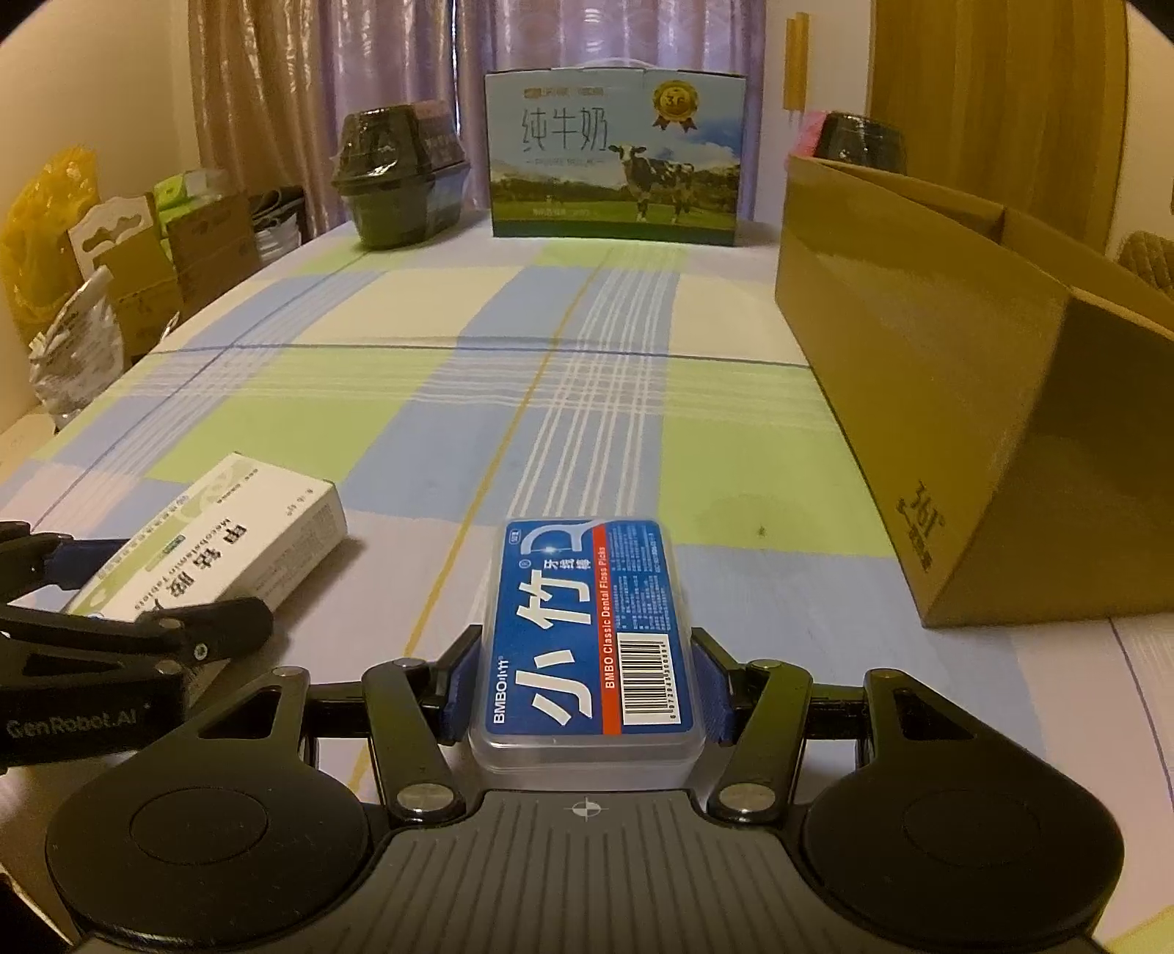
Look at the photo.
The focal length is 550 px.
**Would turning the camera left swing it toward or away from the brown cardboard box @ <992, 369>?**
Away from

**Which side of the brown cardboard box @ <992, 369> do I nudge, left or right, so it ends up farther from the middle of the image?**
Left

